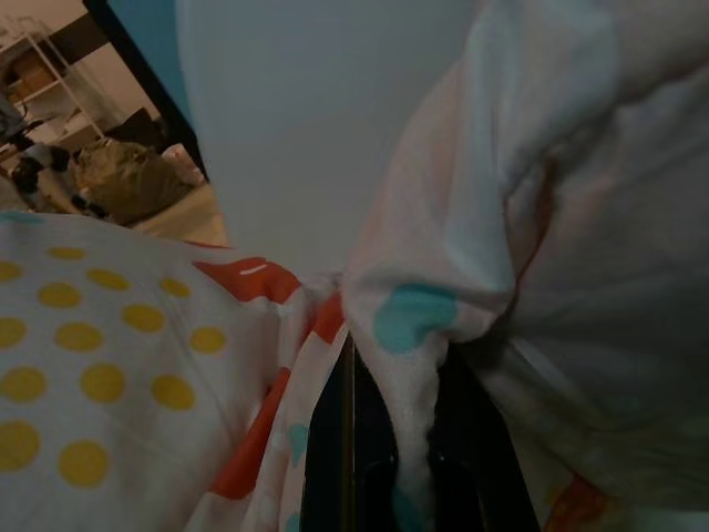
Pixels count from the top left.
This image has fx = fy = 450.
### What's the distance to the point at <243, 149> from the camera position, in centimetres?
about 44 cm

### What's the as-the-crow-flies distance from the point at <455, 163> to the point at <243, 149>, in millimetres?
about 400 mm

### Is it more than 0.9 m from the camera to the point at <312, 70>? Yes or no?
no

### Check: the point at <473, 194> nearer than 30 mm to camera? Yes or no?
no

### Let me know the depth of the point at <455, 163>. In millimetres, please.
about 68 mm

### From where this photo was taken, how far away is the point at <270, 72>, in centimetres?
about 40 cm

